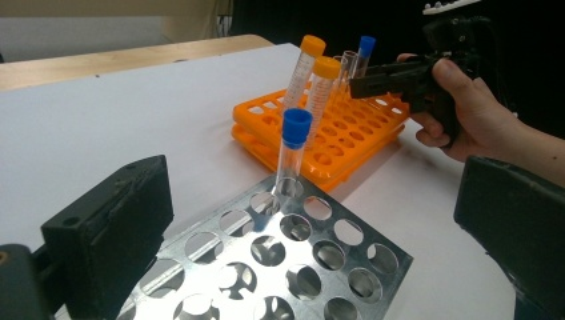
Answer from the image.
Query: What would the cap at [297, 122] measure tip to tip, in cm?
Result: It's 2.2 cm long.
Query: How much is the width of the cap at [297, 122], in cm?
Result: Something like 1.4 cm.
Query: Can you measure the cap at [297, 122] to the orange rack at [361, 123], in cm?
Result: Best guess: 19.1 cm.
